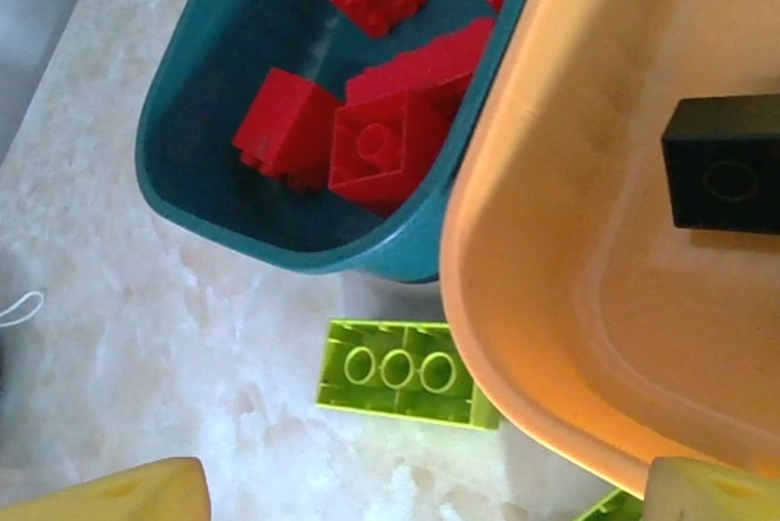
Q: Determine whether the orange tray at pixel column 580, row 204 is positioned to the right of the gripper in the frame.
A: yes
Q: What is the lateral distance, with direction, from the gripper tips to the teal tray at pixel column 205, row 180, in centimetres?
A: 9.4 cm to the left
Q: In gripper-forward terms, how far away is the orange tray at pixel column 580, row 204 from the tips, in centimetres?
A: 11.1 cm
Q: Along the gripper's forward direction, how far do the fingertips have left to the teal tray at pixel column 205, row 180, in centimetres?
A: 18.3 cm
